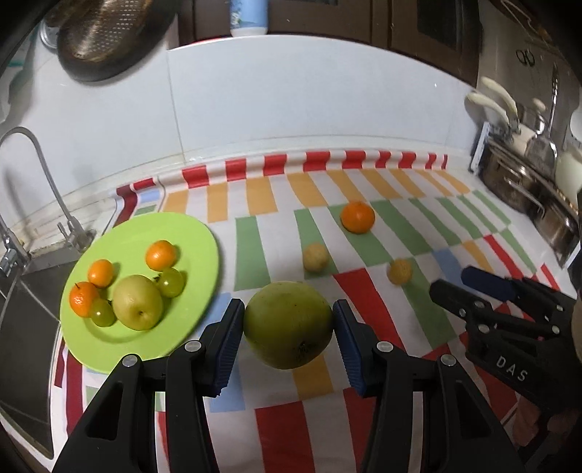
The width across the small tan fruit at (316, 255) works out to 0.027m.
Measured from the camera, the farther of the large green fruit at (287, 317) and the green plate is the green plate.
